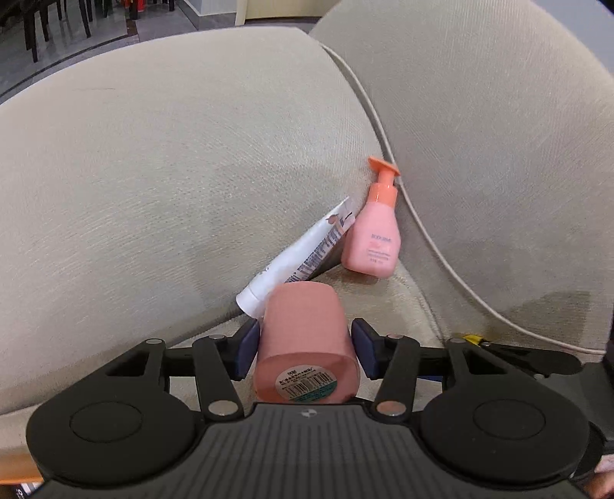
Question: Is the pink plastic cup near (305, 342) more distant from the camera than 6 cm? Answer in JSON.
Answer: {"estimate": true}

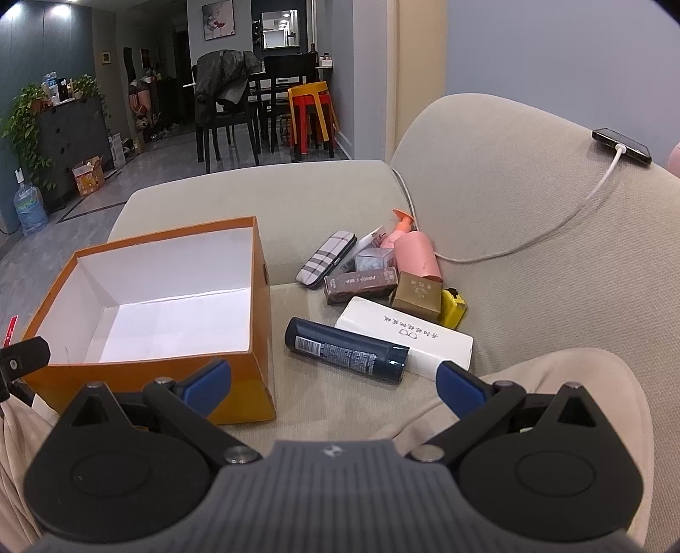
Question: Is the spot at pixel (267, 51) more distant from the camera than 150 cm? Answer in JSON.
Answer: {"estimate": true}

